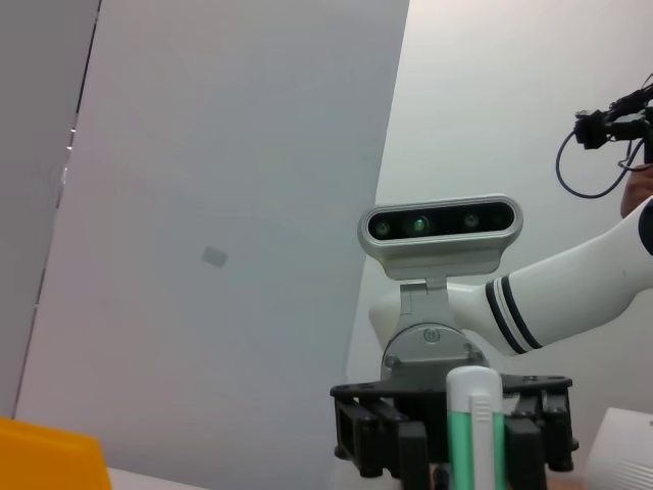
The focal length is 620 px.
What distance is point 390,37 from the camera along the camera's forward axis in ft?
2.79

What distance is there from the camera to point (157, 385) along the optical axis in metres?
0.79

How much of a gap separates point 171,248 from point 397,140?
6.151 feet

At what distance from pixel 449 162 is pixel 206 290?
193.9 centimetres

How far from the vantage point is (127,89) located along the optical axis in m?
0.80

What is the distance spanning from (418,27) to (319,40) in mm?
1845

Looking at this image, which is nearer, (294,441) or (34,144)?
(34,144)

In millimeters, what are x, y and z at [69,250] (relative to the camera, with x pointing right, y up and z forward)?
(-310, -3, 778)

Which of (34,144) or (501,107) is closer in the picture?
(34,144)

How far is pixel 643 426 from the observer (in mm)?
2183

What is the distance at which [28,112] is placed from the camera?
0.68 meters

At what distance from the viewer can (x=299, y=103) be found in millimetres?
828

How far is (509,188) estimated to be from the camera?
256.6 centimetres

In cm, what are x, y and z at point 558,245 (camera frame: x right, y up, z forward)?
(98.3, 1.0, 257.4)

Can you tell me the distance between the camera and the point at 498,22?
2447 mm

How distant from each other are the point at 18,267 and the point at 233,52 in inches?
14.74

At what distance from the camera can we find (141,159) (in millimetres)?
795

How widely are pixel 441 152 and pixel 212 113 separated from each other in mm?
1884

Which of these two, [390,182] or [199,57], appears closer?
[199,57]

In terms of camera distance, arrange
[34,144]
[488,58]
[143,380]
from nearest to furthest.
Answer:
[34,144]
[143,380]
[488,58]

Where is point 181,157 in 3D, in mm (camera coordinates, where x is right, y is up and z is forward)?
(-178, 117, 803)

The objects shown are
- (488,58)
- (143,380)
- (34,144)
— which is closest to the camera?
(34,144)

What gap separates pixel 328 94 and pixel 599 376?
89.28 inches
